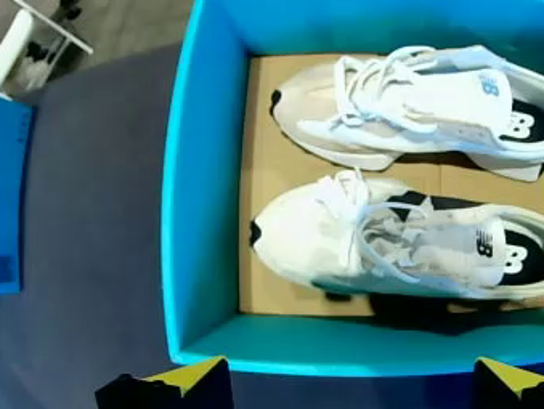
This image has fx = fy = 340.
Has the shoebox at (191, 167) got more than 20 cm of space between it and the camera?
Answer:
yes
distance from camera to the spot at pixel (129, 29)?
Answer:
About 143 cm from the camera.
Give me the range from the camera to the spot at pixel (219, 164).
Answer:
It's 30 cm away.
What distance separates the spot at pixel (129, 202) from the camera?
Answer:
Approximately 40 cm.
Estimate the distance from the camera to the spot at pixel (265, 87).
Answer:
Roughly 36 cm from the viewpoint.
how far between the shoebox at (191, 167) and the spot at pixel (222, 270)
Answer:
~11 cm
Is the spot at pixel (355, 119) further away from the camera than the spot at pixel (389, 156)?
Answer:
no
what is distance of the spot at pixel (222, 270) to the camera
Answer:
Maybe 31 cm.
